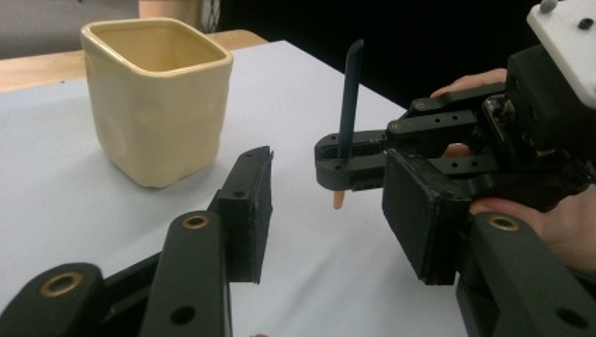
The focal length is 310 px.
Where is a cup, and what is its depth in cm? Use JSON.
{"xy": [166, 114], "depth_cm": 20.8}
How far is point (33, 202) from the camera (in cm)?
22.2
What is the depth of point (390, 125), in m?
0.188
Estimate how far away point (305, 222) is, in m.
0.283
